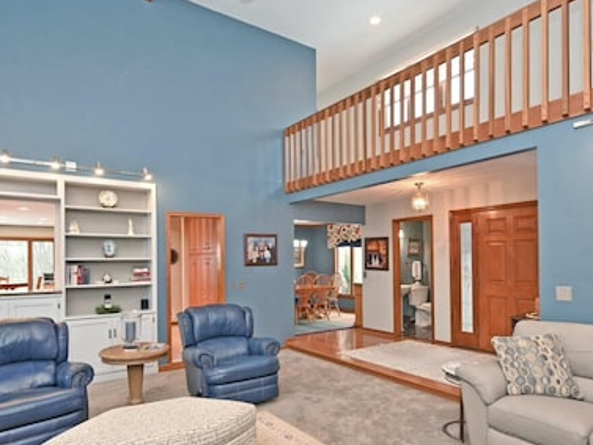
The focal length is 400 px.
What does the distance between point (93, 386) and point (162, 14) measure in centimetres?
504

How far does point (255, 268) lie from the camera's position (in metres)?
6.36

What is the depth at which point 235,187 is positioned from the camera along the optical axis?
6.25m

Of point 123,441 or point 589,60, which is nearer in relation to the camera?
point 123,441

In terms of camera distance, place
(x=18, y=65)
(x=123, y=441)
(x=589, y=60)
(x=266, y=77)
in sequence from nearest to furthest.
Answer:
(x=123, y=441), (x=589, y=60), (x=18, y=65), (x=266, y=77)

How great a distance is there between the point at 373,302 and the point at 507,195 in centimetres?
301

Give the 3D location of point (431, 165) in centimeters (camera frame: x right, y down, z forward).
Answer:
(144, -58, 437)

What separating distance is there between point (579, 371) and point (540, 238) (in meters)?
1.18

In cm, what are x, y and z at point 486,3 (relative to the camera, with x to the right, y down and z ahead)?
(271, -308, 606)

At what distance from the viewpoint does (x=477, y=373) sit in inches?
107

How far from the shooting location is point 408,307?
7.53 metres

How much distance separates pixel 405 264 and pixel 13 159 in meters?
6.26

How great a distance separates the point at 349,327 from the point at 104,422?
6004 millimetres

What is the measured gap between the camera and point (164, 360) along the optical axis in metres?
5.24

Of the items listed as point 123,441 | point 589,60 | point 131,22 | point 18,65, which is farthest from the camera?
point 131,22

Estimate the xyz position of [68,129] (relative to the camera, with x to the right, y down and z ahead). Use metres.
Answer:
(-2.81, -1.11, 4.96)

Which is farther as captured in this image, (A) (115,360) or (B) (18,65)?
(B) (18,65)

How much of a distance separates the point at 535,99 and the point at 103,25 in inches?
217

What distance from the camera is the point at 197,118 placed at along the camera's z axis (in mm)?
6004

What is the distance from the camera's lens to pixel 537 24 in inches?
206

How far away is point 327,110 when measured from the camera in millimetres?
5980

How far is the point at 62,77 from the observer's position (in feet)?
16.4

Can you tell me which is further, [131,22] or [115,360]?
[131,22]
